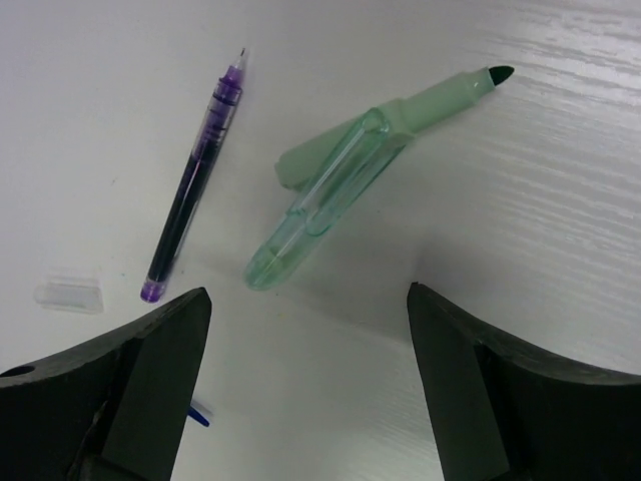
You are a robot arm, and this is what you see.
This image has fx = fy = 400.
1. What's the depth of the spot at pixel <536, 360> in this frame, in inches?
3.1 in.
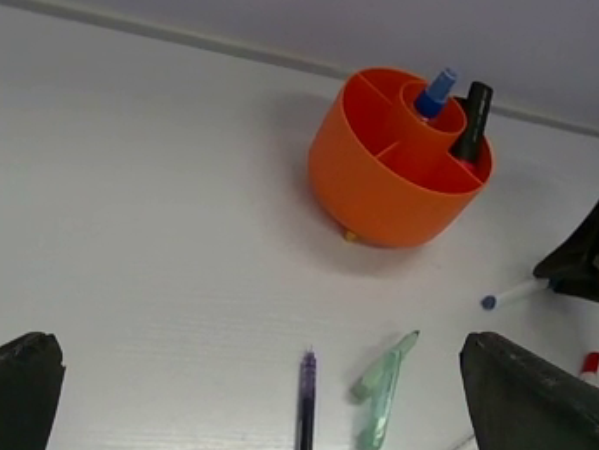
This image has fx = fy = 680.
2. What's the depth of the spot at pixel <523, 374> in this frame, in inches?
4.5 in.
